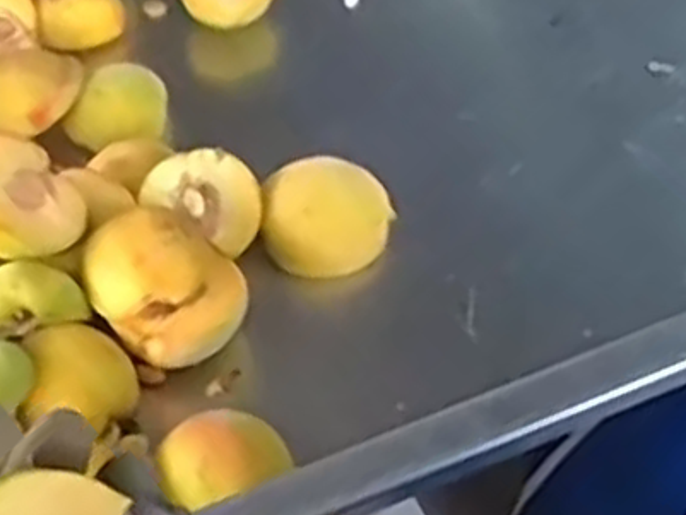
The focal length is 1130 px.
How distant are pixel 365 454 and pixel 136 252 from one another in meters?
0.136

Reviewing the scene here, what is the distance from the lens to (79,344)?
49.3cm

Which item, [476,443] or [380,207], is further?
[380,207]

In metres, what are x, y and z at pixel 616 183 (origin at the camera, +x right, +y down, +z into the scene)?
(0.141, -0.039, 0.615)

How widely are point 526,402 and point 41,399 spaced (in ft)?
0.652

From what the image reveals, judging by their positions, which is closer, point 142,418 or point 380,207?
point 142,418

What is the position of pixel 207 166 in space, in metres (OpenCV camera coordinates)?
(-0.067, -0.045, 0.553)

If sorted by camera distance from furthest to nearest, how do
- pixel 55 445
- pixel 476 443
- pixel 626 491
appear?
pixel 626 491
pixel 476 443
pixel 55 445

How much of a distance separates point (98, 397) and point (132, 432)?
0.024 meters

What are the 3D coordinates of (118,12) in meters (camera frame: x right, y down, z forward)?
(-0.137, -0.150, 0.679)

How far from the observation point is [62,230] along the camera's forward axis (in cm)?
50.9

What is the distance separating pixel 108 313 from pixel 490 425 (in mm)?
172

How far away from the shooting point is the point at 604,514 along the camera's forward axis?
2.677 ft

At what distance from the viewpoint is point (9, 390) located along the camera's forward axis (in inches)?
18.23

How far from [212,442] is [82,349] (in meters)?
0.077

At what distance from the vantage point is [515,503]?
0.852 metres

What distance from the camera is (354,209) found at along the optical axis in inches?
22.31

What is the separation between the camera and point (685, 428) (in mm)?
707

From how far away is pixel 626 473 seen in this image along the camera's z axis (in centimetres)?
77.3

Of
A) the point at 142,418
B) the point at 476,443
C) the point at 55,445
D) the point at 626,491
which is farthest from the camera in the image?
the point at 626,491

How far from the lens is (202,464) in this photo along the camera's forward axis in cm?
45.8

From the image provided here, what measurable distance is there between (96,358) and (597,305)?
0.250m

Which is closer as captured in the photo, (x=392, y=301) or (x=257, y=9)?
(x=392, y=301)
